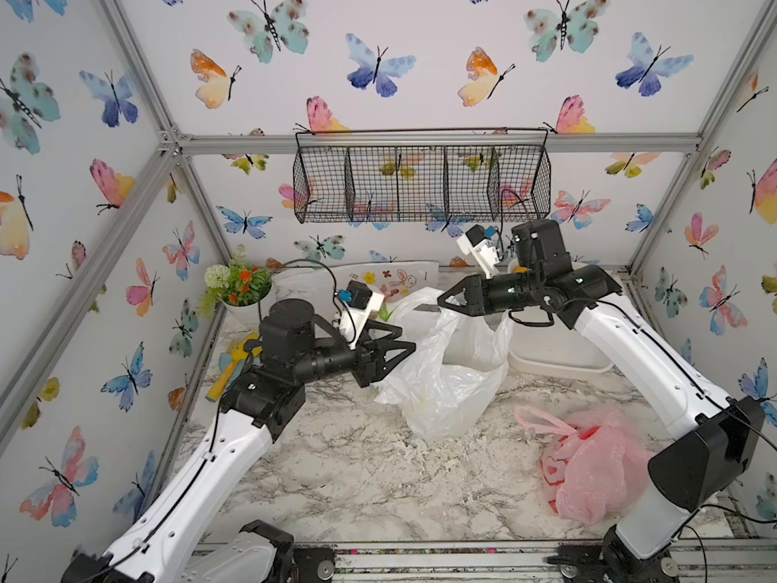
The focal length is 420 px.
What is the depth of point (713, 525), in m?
0.806
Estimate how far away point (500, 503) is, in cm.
83.0
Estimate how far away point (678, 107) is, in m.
0.920
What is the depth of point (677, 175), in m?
1.026
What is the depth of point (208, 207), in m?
1.087
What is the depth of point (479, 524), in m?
0.807
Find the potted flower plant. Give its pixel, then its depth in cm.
(243, 289), 99.1 cm
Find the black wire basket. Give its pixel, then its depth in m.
(352, 175), 0.998 m
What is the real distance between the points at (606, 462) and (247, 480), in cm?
69.0
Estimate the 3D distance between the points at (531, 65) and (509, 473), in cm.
82.8
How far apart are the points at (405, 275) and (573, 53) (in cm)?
62.5
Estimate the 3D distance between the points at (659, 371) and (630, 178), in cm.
73.3
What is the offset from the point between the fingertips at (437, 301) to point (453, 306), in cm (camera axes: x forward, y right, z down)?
-2.8, 2.4, 1.0
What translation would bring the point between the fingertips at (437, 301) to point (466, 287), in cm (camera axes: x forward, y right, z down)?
-4.8, 4.4, -2.2
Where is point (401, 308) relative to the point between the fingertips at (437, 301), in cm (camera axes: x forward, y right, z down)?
2.7, -6.5, 1.4
